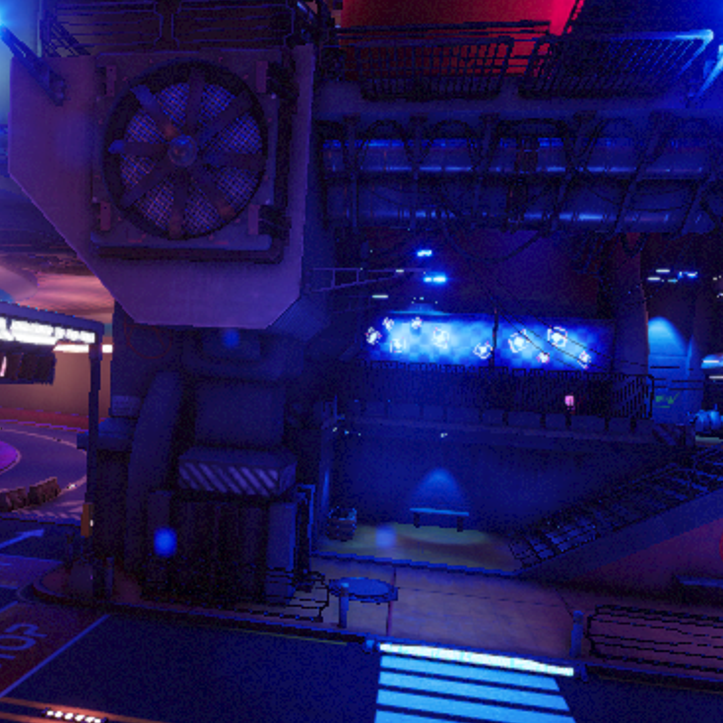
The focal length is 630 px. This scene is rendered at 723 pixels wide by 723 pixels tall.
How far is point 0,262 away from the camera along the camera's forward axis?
3078 centimetres

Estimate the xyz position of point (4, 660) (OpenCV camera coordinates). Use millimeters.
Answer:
(-7460, 6267, 11937)

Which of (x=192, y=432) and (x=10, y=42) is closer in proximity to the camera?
(x=10, y=42)

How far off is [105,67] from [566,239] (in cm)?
2583

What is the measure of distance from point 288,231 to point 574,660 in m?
11.8

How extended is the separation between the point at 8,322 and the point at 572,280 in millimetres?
28533

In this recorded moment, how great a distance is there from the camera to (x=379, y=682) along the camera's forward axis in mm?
12772

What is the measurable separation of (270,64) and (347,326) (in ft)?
51.2

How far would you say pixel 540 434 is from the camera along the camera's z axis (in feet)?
88.8

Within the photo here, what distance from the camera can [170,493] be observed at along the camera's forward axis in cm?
1673

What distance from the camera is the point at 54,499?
2766cm

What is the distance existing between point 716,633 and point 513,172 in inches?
519

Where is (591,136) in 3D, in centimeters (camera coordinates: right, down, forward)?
(497, -484, 1506)

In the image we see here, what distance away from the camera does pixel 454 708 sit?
1203 centimetres

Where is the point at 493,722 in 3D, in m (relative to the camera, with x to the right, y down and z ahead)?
(2.48, 6.88, 11.67)

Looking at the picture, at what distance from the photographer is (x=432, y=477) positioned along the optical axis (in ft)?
89.6

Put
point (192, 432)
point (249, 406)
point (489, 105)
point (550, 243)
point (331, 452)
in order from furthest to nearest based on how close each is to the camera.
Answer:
point (550, 243)
point (331, 452)
point (192, 432)
point (249, 406)
point (489, 105)

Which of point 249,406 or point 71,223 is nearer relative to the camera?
point 71,223

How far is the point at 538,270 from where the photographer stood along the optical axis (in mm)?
34484

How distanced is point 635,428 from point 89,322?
21605 mm

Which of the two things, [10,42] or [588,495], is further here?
[588,495]

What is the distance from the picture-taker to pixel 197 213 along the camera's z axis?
46.0 feet

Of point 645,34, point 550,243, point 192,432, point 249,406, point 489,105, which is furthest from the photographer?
point 550,243
